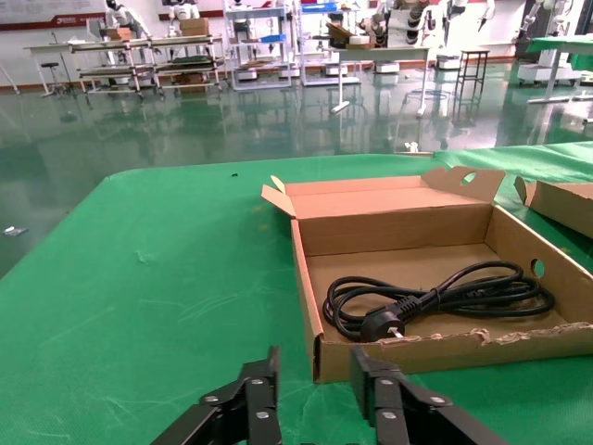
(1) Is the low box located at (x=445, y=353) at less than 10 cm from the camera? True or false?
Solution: false
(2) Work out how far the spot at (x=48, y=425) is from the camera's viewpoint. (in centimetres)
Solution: approximately 26.4 cm
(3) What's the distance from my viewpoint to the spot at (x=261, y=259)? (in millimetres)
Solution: approximately 458 mm
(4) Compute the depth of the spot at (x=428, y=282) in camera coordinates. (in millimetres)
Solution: approximately 397 mm
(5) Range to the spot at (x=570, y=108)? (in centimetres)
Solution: approximately 354.4 cm
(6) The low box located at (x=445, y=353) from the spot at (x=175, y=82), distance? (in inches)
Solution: approximately 210.0 in
